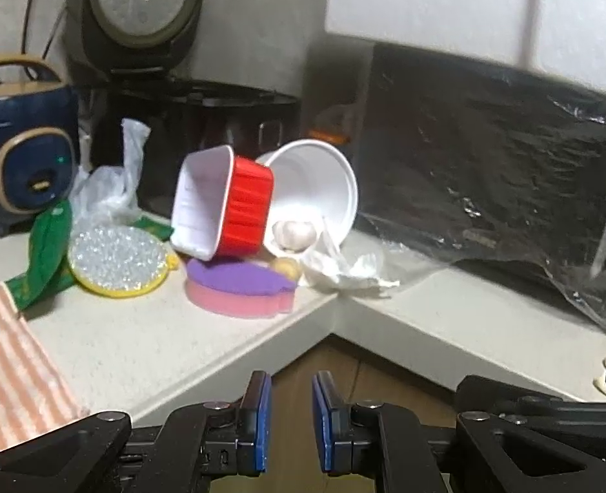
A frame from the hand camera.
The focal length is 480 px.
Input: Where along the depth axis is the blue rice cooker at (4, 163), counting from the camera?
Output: 47.8 cm
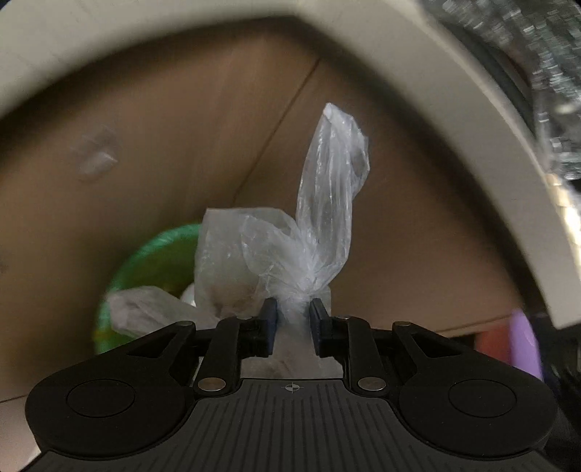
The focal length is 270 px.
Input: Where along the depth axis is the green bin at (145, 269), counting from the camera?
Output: 33.4 cm
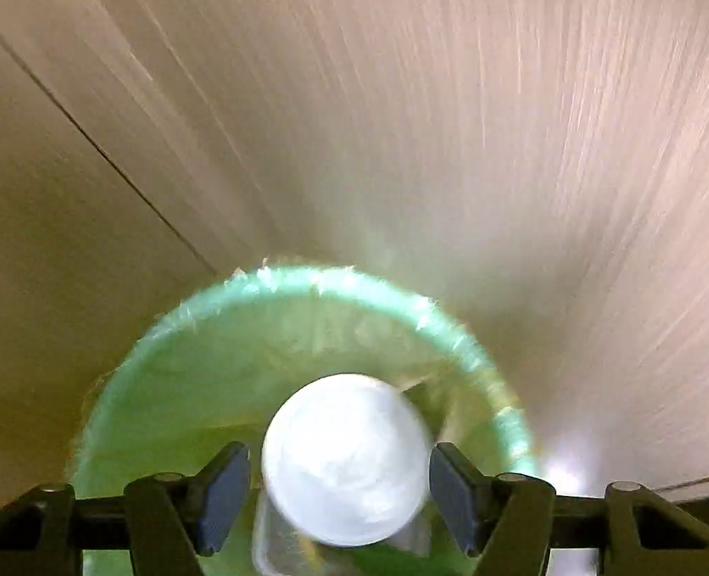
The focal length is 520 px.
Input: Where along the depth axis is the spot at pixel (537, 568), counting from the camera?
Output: 6.1 cm
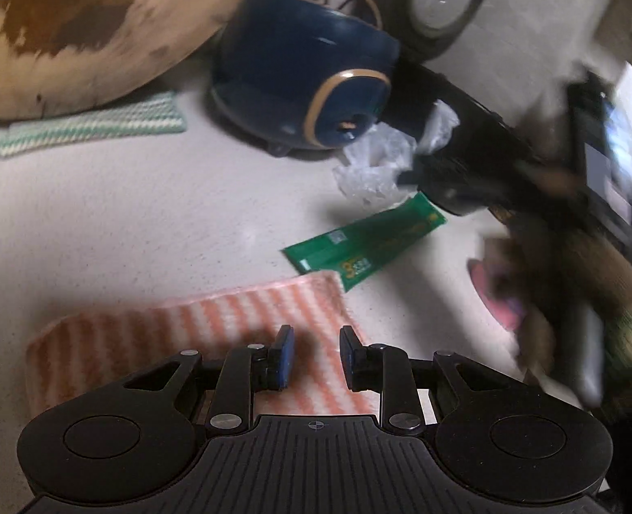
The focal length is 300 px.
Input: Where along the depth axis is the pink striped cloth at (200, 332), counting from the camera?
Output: 17.4 cm
